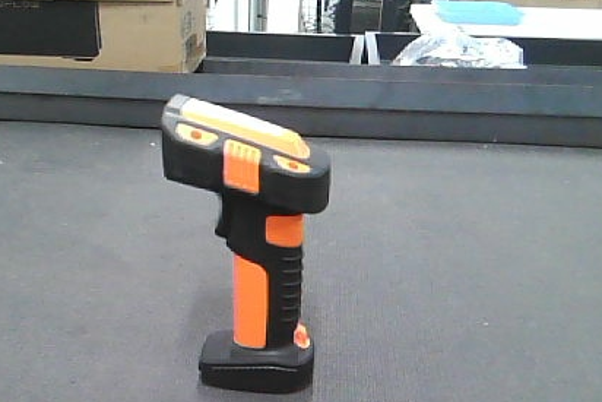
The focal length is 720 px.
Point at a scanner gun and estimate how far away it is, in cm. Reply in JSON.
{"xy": [256, 243], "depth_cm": 44.4}
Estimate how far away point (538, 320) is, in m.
0.564
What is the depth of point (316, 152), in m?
0.431
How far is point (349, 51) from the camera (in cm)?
180.3
